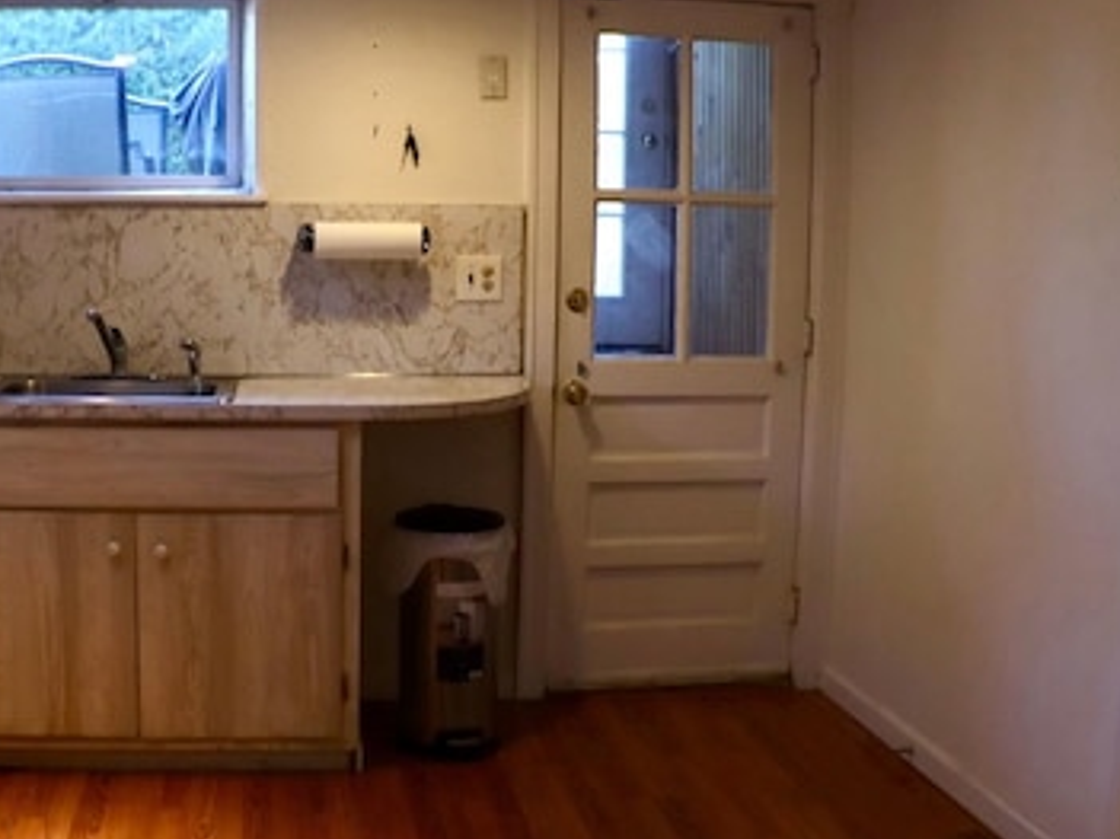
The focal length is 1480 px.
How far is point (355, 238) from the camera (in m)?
3.997
